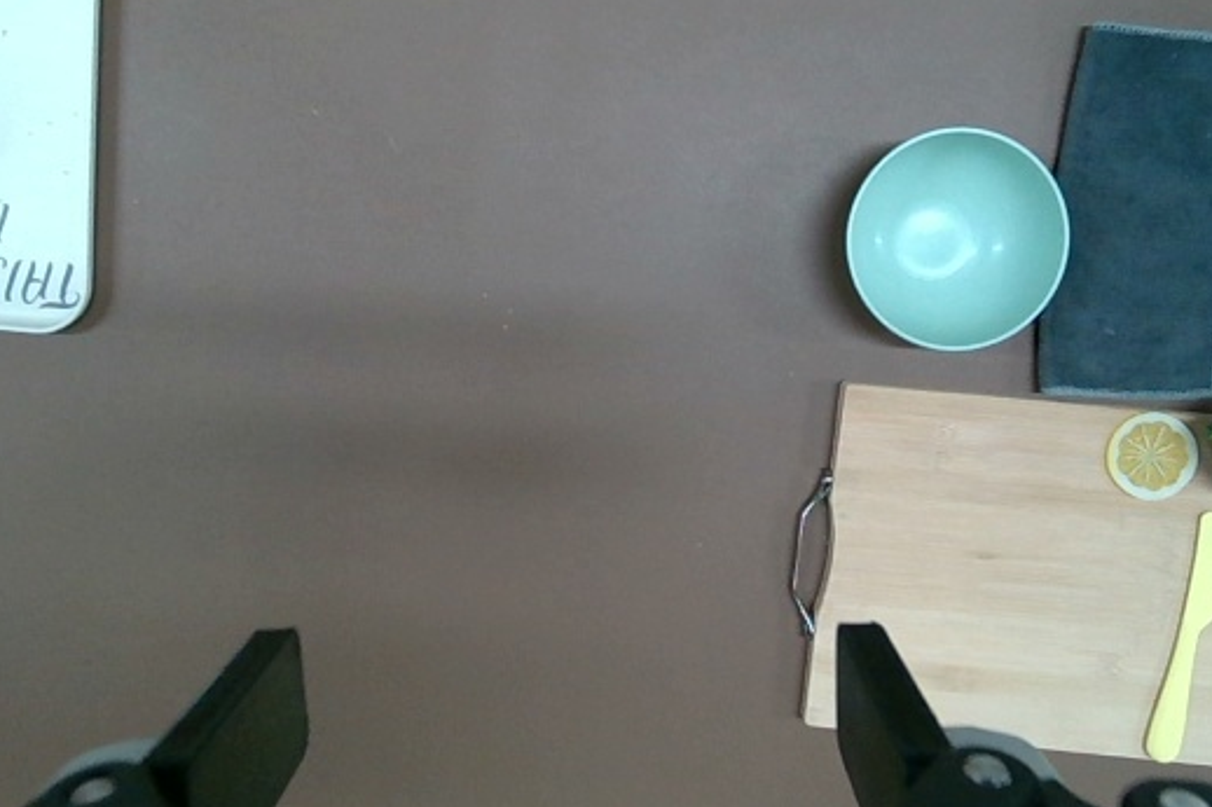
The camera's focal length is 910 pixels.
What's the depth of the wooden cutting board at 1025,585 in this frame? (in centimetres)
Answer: 59.5 cm.
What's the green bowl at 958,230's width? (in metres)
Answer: 0.129 m.
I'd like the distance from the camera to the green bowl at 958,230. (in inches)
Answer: 22.7 in.
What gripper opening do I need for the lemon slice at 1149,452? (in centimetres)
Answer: 5.8 cm.
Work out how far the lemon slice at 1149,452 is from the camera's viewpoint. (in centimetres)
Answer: 58.4 cm.
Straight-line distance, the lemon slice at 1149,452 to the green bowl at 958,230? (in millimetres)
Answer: 193 mm.
